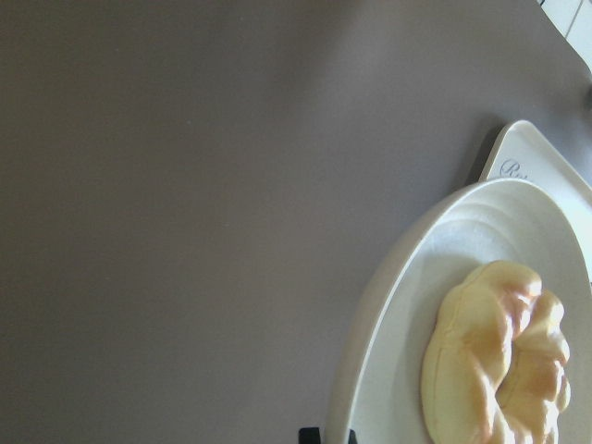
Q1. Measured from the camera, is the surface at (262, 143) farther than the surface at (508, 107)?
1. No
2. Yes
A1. 1.

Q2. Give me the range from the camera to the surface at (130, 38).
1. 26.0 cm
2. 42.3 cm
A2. 1.

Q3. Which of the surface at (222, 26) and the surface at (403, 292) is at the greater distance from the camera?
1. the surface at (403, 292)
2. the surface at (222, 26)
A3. 2.

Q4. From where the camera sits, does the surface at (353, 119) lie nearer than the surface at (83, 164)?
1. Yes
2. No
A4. 2.

